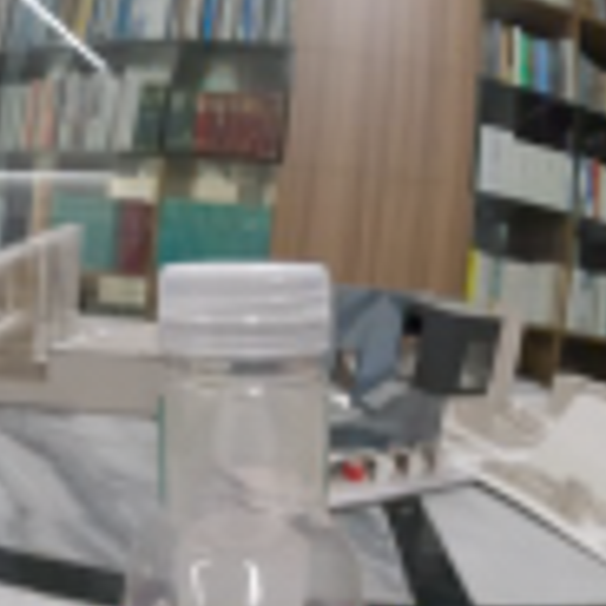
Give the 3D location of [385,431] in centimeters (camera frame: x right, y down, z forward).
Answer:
(9.5, 14.2, 63.6)

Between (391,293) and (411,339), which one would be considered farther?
(411,339)

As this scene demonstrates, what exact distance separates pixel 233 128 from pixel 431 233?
0.864 m

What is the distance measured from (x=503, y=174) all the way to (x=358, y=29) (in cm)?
81.5

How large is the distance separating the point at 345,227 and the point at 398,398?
5.344 ft

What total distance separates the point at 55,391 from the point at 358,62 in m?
1.888

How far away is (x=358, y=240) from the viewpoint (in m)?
2.210

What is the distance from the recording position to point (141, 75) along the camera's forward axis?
214.1 cm

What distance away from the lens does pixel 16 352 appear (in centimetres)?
71.5

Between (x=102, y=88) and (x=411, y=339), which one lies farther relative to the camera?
(x=102, y=88)

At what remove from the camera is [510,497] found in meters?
0.594

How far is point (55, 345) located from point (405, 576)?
1.827 feet

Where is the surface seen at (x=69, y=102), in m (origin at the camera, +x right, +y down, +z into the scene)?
(-0.927, -0.858, 2.135)

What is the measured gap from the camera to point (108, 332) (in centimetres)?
89.1

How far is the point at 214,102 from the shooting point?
216.3 cm

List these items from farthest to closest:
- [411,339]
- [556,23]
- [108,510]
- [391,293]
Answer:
[556,23], [411,339], [391,293], [108,510]

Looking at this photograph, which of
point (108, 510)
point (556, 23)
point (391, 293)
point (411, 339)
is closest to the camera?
point (108, 510)

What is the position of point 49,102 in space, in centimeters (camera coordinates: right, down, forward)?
(-102.0, -87.4, 213.6)

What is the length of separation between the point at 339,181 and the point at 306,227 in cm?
22.1

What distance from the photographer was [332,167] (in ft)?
7.179

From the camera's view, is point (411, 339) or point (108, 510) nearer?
point (108, 510)

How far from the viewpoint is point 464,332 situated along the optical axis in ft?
1.937

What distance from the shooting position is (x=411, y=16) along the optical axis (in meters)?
2.147
